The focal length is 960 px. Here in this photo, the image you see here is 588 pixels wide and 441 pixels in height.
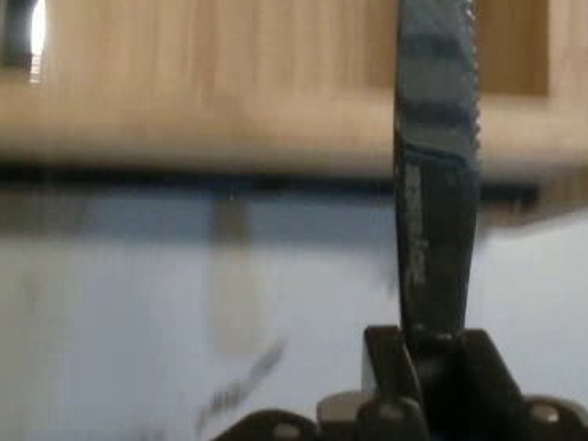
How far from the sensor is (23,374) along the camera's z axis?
0.361 metres

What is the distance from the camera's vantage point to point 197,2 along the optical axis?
0.376m

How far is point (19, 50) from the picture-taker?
0.358m

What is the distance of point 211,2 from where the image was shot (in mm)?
377

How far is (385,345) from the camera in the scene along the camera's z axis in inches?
6.92

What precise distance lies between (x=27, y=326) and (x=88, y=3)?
125 mm

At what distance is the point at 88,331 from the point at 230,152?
0.412ft

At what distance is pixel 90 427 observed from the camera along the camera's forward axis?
36.3 centimetres

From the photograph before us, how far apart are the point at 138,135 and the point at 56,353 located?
131 mm

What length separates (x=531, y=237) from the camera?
0.404 meters

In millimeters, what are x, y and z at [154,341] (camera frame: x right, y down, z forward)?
(-54, 47, 371)

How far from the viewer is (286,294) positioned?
0.382 metres

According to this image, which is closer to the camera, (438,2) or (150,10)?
(438,2)

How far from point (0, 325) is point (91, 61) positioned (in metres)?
0.106

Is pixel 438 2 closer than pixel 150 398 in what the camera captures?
Yes

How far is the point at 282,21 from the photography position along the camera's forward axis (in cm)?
38.2

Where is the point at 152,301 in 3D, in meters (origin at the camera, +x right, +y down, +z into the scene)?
(-0.055, 0.031, 0.372)

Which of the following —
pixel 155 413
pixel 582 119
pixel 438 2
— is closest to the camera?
pixel 438 2

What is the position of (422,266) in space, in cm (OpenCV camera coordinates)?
(2.4, 0.8, 17.8)

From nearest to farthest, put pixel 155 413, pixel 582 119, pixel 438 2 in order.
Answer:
pixel 438 2
pixel 582 119
pixel 155 413

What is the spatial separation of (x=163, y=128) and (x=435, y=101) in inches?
4.48

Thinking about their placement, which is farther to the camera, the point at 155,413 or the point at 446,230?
the point at 155,413

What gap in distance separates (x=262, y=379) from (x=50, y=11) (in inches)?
6.41
